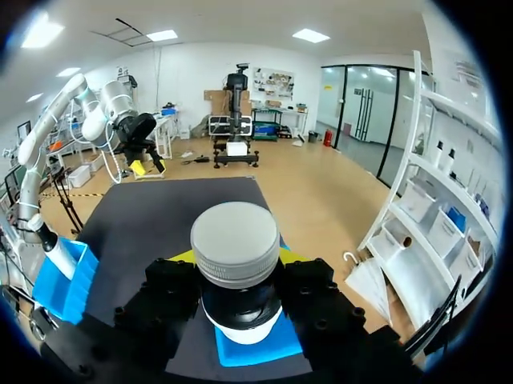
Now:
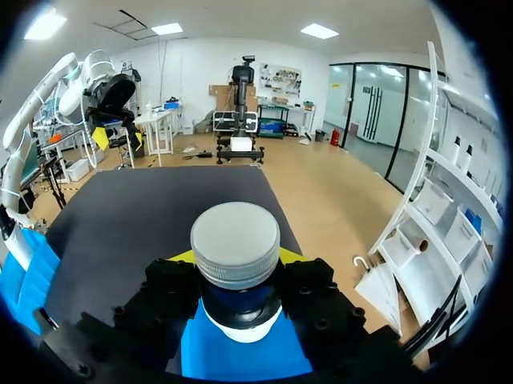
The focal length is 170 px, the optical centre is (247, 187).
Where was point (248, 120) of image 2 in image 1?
[242, 124]
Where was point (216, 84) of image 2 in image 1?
[211, 89]
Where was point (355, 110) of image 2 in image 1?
[347, 111]
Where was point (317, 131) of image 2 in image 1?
[310, 132]
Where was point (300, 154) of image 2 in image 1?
[293, 155]
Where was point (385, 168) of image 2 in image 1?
[377, 167]
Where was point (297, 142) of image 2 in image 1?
[291, 143]
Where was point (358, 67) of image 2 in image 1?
[350, 69]
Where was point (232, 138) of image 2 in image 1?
[227, 143]
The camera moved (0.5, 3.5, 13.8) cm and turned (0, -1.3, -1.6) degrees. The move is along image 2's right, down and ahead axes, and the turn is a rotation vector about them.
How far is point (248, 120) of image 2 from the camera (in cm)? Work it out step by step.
In image 1: (242, 124)
Lens distortion: small
Corrected for the turn = (242, 124) rotated by (0, 1.3, 1.6) degrees = (248, 124)
Shift in y = 124 − 120 = 4 px, too small to triangulate
Depth ≈ 324.0 cm
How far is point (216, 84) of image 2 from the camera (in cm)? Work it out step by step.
In image 1: (211, 89)
Lens distortion: too large to triangulate
Depth ≈ 342.2 cm
